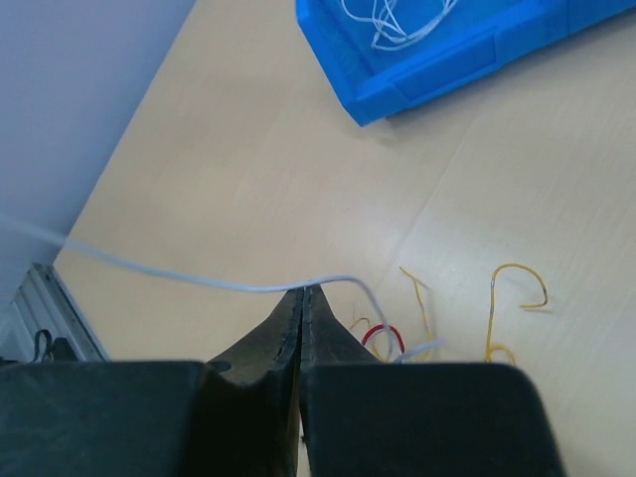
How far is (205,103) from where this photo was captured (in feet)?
1.644

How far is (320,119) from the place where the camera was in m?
0.382

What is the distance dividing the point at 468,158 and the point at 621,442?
0.631 feet

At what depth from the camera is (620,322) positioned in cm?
21.4

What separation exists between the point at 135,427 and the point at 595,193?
280mm

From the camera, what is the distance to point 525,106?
275mm

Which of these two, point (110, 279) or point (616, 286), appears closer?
point (616, 286)

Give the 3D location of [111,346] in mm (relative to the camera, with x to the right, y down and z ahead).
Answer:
(-250, 127, 468)

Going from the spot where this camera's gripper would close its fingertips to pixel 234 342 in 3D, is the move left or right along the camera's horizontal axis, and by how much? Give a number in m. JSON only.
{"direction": "left", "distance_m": 0.075}

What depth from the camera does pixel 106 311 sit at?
0.495 meters

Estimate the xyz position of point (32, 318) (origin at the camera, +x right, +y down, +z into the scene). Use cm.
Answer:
(-43.5, 11.7, 58.7)

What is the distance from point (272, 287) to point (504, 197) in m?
0.203

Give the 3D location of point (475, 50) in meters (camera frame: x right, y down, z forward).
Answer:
(0.102, -0.125, 0.254)

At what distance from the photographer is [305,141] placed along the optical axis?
0.385 m

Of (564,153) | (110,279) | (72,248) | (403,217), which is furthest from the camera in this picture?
(72,248)

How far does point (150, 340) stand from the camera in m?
0.431

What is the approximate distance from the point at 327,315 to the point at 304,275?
23.5 cm

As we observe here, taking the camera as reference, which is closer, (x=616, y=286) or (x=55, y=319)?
(x=616, y=286)

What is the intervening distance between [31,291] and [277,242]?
49.0cm

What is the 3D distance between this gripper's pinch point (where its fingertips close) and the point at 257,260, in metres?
0.233

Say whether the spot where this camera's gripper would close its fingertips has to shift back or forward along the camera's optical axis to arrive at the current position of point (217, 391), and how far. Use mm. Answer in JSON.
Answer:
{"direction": "back", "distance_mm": 112}

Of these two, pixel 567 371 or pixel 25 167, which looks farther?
pixel 25 167

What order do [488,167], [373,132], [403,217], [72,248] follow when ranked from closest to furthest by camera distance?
[488,167] → [403,217] → [373,132] → [72,248]

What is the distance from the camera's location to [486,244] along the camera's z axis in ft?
0.869

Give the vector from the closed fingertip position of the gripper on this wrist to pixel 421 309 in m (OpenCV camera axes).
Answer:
(0.077, 0.029, 0.128)

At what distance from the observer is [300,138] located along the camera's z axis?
1.276 feet

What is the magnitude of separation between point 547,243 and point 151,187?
0.462 meters
